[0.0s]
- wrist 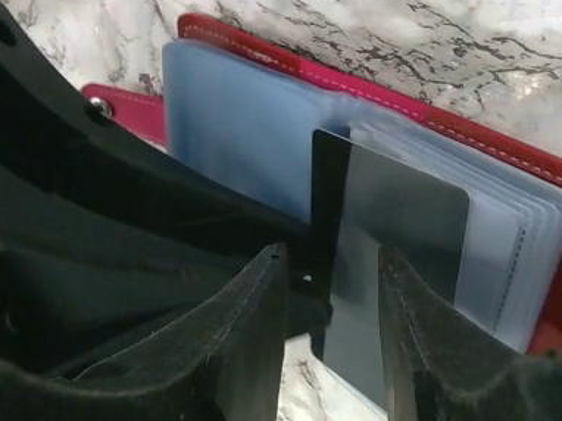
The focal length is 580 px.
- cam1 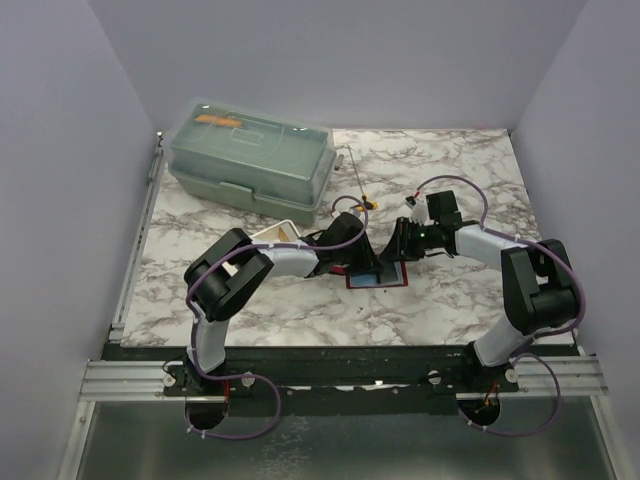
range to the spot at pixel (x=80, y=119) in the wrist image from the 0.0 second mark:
6.5 inches.
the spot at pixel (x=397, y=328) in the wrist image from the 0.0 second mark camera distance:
3.6 inches.
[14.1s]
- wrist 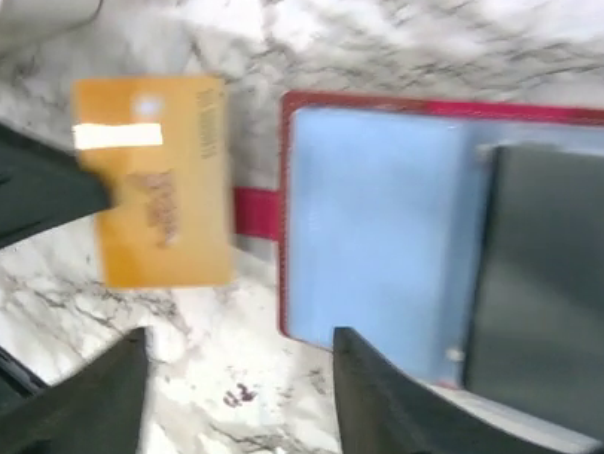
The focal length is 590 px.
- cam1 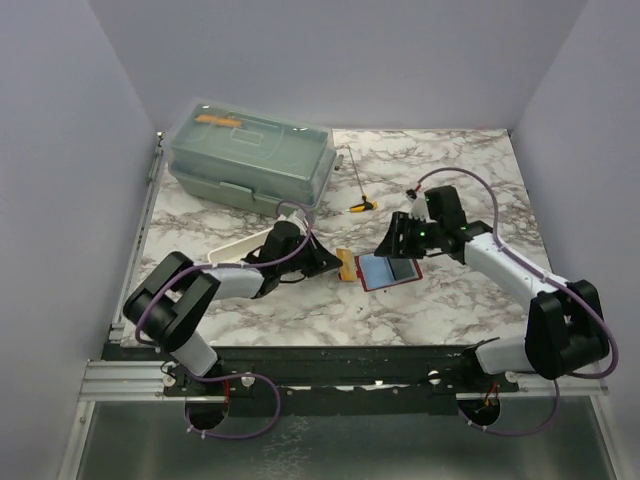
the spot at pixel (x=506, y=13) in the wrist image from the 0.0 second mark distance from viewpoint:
4.8 inches.
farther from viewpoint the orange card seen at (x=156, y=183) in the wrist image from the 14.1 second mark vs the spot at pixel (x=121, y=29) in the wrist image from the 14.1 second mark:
The spot at pixel (x=121, y=29) in the wrist image from the 14.1 second mark.
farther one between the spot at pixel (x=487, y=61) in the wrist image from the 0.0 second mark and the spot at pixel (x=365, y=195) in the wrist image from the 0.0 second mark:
The spot at pixel (x=365, y=195) in the wrist image from the 0.0 second mark.
